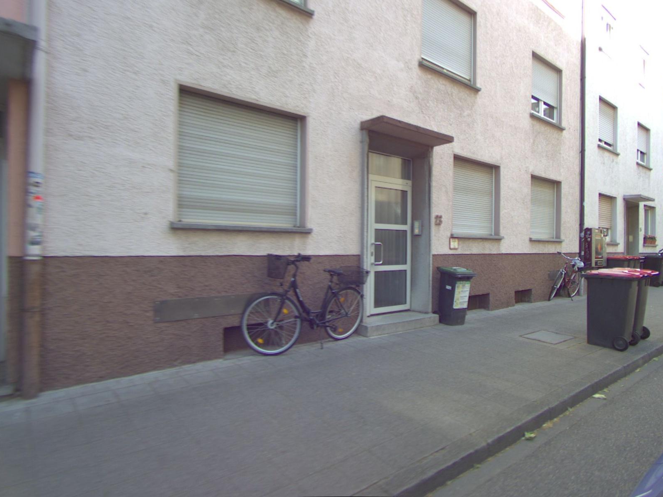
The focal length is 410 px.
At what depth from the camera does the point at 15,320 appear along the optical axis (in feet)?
11.7

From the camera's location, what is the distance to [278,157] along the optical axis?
528cm

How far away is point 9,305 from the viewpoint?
3570 mm

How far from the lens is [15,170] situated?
3581mm

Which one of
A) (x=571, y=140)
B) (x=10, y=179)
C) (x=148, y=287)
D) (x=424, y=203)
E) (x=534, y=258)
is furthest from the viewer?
(x=571, y=140)

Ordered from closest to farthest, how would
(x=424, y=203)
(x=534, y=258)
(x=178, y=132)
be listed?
(x=178, y=132) → (x=424, y=203) → (x=534, y=258)

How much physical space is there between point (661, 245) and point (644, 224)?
7.39 ft

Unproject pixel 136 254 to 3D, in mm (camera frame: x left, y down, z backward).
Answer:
(1911, 60, -4141)

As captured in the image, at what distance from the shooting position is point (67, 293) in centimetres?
381

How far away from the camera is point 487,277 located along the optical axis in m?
7.95

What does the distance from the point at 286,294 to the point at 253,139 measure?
1.87 m

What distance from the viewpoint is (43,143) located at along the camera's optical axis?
11.9ft

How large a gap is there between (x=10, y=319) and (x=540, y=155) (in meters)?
9.83

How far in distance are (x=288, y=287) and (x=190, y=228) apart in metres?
1.27

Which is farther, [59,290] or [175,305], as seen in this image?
[175,305]

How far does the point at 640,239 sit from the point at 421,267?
38.0 ft

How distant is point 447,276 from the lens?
6753 mm

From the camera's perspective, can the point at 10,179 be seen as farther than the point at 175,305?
No

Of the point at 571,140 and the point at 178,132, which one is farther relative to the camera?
the point at 571,140

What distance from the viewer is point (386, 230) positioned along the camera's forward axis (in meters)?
7.52

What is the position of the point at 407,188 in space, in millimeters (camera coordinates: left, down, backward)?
(-1296, -972, -6880)

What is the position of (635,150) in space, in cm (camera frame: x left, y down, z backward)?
(-1025, -319, -1339)

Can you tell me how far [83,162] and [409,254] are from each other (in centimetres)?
479
